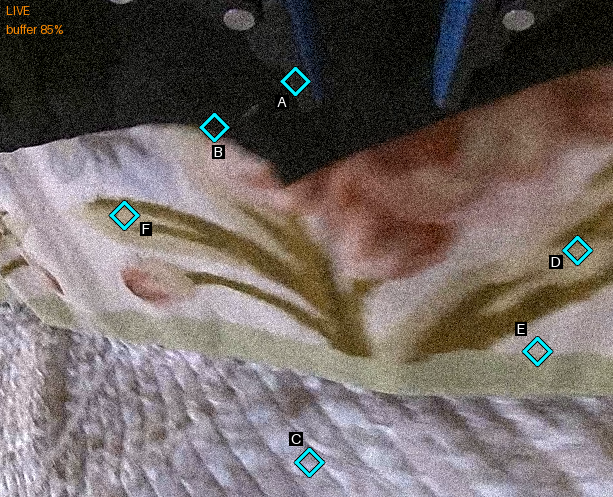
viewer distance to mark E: 25.5 centimeters
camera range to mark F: 30.3 centimeters
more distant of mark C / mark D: mark C
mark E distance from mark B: 25.6 centimeters
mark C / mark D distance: 31.3 centimeters
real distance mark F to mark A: 24.7 centimeters
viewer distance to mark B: 17.4 centimeters
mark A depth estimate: 10.2 centimeters
